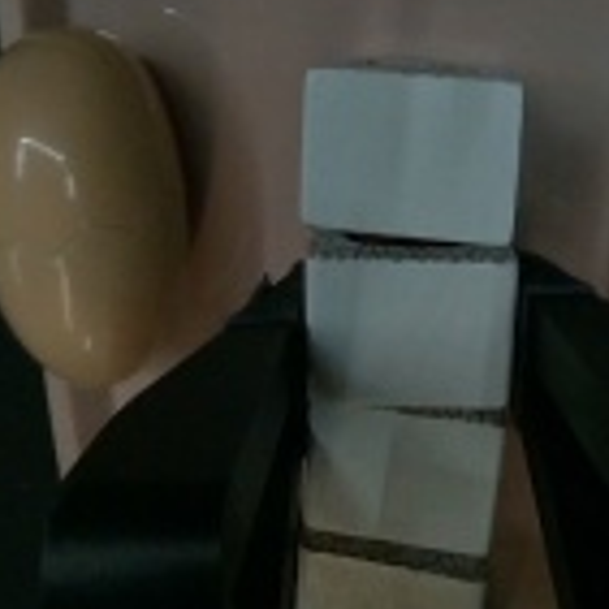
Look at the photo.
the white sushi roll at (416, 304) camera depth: 11.2 centimetres.
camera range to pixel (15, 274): 15.3 centimetres.
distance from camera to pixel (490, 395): 11.4 centimetres.
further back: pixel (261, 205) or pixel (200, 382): Pixel (261, 205).
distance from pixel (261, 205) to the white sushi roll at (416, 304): 6.8 centimetres.
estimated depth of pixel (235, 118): 16.7 centimetres.
